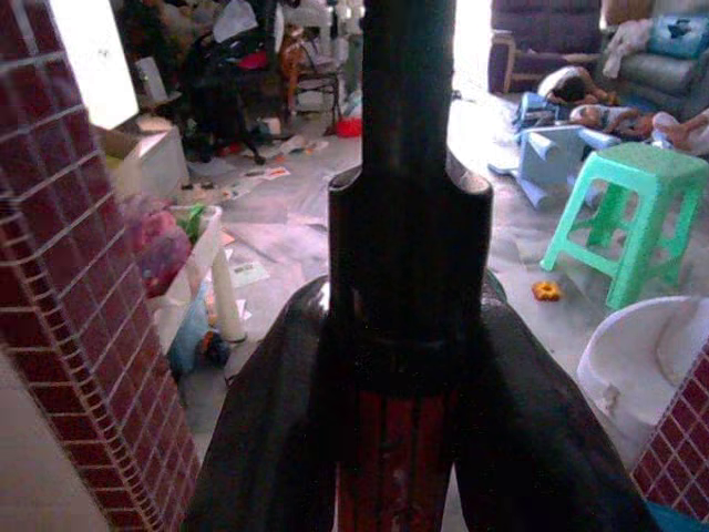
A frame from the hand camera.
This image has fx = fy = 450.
What's nearer the camera in this picture, pixel (374,362) or pixel (619,177)? Answer in a sentence.
In the comparison between pixel (374,362) and pixel (619,177), the closer to the camera is pixel (374,362).
How far from pixel (175,318) is the red handle at (392,466)? Answer in a sentence.
The estimated distance from pixel (175,318) to the red handle at (392,466) is 0.797 m.
From the camera's point of view, is pixel (48,406) more than 0.82 m away?
Nope.
How far is the red handle at (392,466) from me, looking through this camera? Answer in a sentence.
By my estimate, the red handle at (392,466) is 0.074 m from the camera.
Work out how far pixel (38,139) is from the camera's viewpoint. Answer in a sentence.
The distance from the camera to pixel (38,139) comes out to 0.412 m.
